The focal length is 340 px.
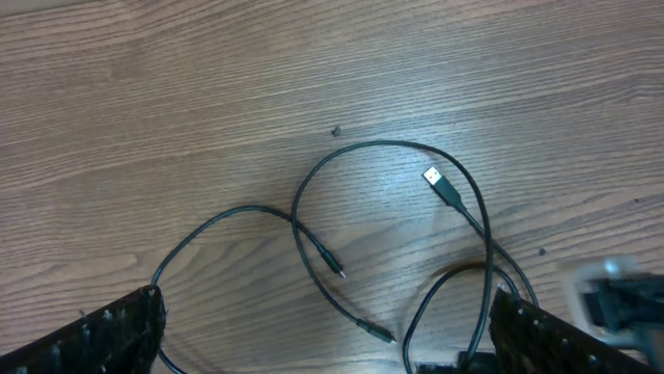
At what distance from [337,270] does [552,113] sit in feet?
0.80

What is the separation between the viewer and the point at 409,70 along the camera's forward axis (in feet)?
1.03

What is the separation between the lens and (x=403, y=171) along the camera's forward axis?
1.024 feet

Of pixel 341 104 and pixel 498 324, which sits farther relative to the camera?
pixel 341 104

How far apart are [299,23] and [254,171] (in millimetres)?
147

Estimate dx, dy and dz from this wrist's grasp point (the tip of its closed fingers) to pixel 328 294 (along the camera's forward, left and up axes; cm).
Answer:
(21.8, 0.4, -6.5)

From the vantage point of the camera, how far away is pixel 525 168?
30.6 centimetres

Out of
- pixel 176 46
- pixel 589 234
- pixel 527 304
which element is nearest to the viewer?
pixel 527 304

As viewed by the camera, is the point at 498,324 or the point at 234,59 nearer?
the point at 498,324

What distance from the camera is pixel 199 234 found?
0.32m

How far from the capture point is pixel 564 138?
0.996ft

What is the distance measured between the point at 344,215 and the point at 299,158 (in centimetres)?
6.8

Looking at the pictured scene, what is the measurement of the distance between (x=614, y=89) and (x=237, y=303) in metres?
0.40

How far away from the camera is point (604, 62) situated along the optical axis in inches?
11.90

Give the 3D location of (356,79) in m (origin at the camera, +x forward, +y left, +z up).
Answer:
(0.316, -0.022, 0.101)

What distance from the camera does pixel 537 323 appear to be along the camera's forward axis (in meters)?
0.07

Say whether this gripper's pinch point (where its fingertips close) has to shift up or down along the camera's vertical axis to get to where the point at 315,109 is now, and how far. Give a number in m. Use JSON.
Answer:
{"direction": "up", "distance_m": 0.107}

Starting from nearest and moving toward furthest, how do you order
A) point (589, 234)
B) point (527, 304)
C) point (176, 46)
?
point (527, 304), point (589, 234), point (176, 46)

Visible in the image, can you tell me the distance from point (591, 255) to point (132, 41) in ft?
1.57

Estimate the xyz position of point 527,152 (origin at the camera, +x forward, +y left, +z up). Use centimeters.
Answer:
(30.6, -17.7, 3.2)

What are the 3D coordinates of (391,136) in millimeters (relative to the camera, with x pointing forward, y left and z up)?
(313, -54, 47)

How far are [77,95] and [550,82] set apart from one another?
1.489 ft

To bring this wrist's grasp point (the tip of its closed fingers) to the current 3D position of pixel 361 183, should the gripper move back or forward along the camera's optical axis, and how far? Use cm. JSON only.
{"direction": "forward", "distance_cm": 21.9}

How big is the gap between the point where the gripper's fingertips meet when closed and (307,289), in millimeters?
231

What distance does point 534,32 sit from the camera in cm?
30.6

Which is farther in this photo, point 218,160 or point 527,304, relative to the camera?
point 218,160

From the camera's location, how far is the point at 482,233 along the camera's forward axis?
307 mm
